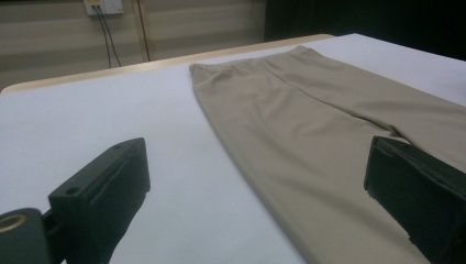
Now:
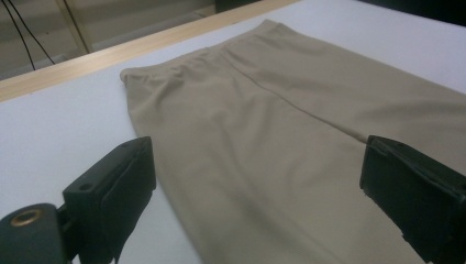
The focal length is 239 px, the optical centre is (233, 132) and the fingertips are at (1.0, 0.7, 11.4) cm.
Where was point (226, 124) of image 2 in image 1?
[257, 99]
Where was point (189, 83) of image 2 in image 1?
[235, 76]
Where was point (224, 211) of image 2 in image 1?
[249, 138]
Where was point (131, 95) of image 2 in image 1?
[196, 77]
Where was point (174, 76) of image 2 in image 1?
[226, 70]
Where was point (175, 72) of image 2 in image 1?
[227, 68]
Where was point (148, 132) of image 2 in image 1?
[206, 97]
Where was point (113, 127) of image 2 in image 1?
[181, 93]
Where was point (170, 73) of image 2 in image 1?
[223, 68]
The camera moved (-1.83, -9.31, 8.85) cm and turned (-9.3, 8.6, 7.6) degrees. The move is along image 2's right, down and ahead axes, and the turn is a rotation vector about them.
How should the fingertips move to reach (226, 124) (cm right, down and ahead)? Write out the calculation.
In image 1: (257, 99)
Lens distortion: small
Corrected for the turn = (257, 99) rotated by (9.3, -8.6, -7.6) degrees = (214, 58)
Disparity in y = 58 - 124 = -66 px
Pixels from centre = 58 - 132 = -74 px
Depth = (focal length * move down - pixels from centre * move ahead) / disparity = (239 * (-9.31) - (-74) * 8.85) / (-66) = (-2225.09 - (-654.9)) / (-66) = -1570.19 / (-66) = 23.8 cm
Right of the camera = (x - centre x) * depth / focal length = (226 - 233) * 23.8 / 239 = -0.7 cm
Down from the camera = (y - centre y) * depth / focal length = (124 - 132) * 23.8 / 239 = -0.8 cm
From the fingertips = (right, down, depth) - fingertips = (-0.7, -0.8, 23.8) - (1.0, 0.7, 11.4) = (-1.7, -1.5, 12.4) cm
Is that point where the fingertips would close? no
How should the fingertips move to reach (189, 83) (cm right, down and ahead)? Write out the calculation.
In image 1: (235, 76)
Lens distortion: small
Corrected for the turn = (235, 76) rotated by (9.3, -8.6, -7.6) degrees = (187, 35)
Disparity in y = 35 - 83 = -48 px
Pixels from centre = 35 - 132 = -97 px
Depth = (focal length * move down - pixels from centre * move ahead) / disparity = (239 * (-9.31) - (-97) * 8.85) / (-48) = (-2225.09 - (-858.45)) / (-48) = -1366.64 / (-48) = 28.5 cm
Right of the camera = (x - centre x) * depth / focal length = (189 - 233) * 28.5 / 239 = -5.2 cm
Down from the camera = (y - centre y) * depth / focal length = (83 - 132) * 28.5 / 239 = -5.8 cm
From the fingertips = (right, down, depth) - fingertips = (-5.2, -5.8, 28.5) - (1.0, 0.7, 11.4) = (-6.2, -6.5, 17.1) cm
Is that point where the fingertips would close? no
